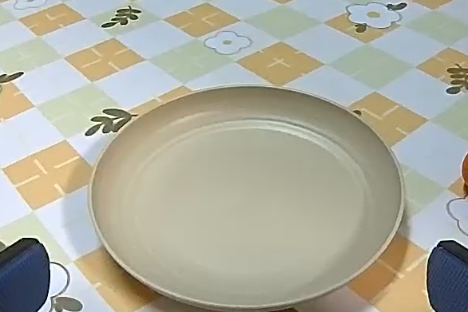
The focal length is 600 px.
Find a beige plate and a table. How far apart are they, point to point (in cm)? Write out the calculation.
Beige plate: at (169, 251), depth ≈ 35.1 cm
Table: at (169, 44), depth ≈ 55.6 cm
Offset across the image ≈ 14.7 cm
Depth offset = 55.6 - 35.1 = 20.5 cm
Straight-line distance = √(offset across the image² + depth offset²) = √(14.7² + 20.5²) = 25.2 cm
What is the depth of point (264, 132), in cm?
43.5
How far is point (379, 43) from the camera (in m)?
0.550
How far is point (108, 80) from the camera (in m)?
0.511
